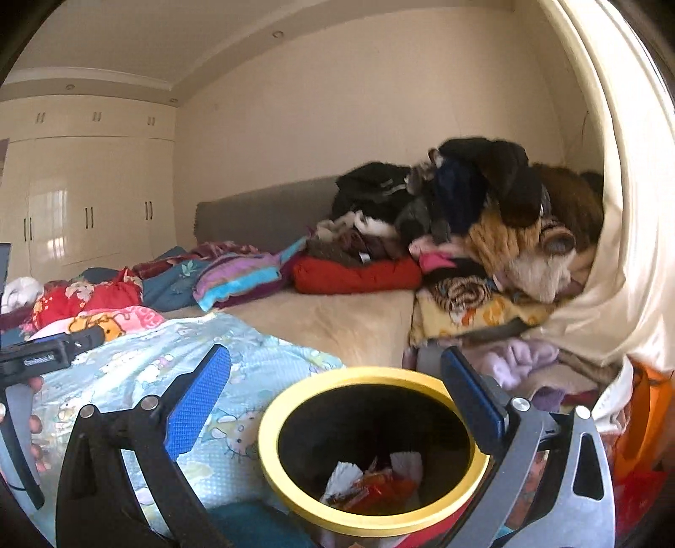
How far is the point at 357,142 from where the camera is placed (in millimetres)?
1722

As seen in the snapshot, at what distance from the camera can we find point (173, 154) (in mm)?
2635

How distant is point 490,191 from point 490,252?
0.759ft

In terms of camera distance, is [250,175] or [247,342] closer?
[247,342]

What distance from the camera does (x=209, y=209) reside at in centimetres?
222.2

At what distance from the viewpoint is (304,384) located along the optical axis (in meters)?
0.347

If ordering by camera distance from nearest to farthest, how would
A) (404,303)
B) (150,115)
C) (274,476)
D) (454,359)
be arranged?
(454,359)
(274,476)
(404,303)
(150,115)

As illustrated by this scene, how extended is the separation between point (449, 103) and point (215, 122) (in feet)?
7.695

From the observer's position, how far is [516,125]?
1.204 m

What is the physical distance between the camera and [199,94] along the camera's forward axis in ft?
7.513

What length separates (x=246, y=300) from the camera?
96.5cm

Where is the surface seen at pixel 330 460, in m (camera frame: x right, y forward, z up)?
(-0.009, 0.354, -0.308)

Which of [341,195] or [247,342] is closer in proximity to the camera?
[247,342]

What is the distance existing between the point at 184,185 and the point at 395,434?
326.8cm

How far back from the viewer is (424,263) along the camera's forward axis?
3.179ft

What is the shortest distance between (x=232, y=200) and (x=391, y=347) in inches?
75.99

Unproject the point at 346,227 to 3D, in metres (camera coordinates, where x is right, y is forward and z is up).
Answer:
(0.047, 1.129, 0.219)
